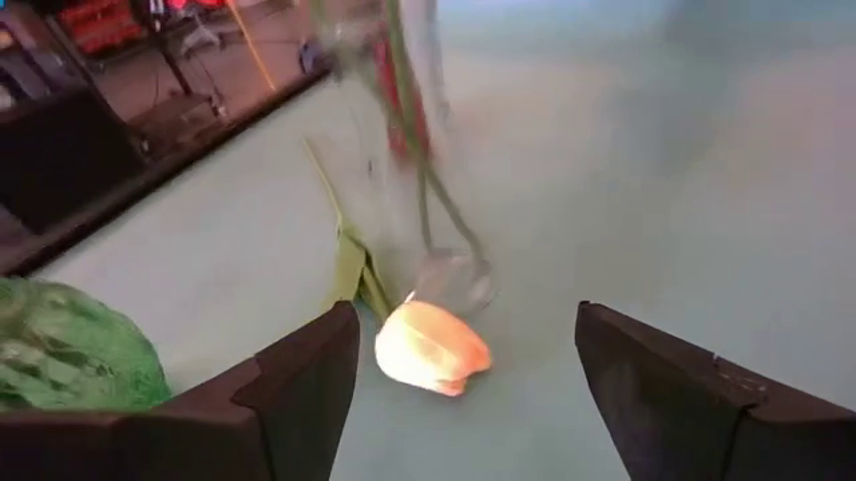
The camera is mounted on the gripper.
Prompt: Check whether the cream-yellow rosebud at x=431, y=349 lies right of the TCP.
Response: no

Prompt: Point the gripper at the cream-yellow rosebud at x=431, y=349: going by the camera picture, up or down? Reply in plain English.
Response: Down, as the camera sees it.

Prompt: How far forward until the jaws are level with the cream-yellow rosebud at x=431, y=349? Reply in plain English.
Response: 56 mm in the pointing direction.

